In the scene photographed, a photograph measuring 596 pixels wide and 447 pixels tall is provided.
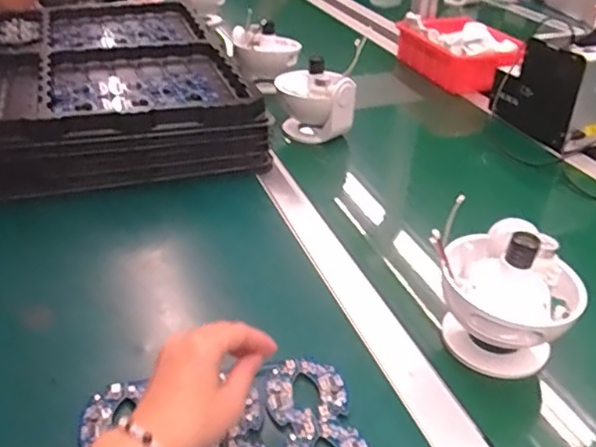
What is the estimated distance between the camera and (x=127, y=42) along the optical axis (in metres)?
1.00

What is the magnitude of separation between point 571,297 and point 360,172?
110.2 centimetres

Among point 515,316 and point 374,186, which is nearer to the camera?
point 515,316

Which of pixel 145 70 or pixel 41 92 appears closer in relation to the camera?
pixel 41 92

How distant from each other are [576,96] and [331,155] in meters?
0.36

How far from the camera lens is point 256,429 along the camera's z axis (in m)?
0.45

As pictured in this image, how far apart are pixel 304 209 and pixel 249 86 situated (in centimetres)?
18.6

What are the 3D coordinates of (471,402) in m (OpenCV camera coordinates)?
(0.164, 0.170, 0.562)

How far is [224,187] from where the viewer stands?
0.78 m

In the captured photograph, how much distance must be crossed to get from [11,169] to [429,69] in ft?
2.66

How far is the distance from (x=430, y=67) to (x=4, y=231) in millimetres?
849

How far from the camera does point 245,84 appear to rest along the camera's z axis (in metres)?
0.81

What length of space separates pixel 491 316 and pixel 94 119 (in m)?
0.50

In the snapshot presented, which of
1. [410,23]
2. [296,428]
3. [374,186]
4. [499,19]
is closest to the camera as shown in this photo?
[296,428]

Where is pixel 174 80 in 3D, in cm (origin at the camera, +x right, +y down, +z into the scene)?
(-18.2, -21.0, 87.4)

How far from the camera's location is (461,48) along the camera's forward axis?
1129 millimetres

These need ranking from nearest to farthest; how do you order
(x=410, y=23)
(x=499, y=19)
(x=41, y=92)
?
1. (x=41, y=92)
2. (x=410, y=23)
3. (x=499, y=19)

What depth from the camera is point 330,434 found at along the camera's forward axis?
442 mm

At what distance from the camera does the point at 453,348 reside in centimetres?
54.4

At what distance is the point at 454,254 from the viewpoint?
0.55 meters

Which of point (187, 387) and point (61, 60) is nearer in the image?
point (187, 387)

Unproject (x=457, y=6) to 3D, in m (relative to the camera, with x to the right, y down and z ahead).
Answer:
(0.493, -0.673, 1.841)

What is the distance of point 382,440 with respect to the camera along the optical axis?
44.3cm
